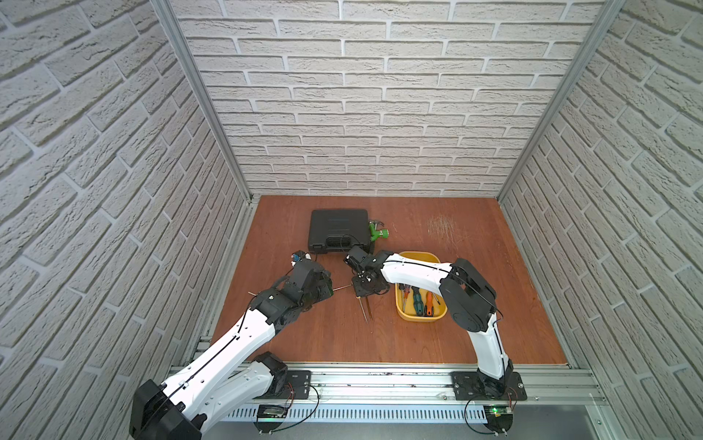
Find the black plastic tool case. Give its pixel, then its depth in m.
(332, 231), 1.023 m
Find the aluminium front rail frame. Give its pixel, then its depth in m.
(376, 393), 0.746 m
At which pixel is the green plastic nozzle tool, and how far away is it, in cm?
(383, 234), 106.3 cm
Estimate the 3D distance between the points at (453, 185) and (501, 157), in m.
0.225
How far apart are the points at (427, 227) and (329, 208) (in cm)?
43.5
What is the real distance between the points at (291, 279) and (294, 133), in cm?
64.6
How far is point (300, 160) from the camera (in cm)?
112.4
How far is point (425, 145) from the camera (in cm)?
106.2
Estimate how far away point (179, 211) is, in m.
0.801
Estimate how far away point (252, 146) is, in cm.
106.1
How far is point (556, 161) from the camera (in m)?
0.923
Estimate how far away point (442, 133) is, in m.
1.023
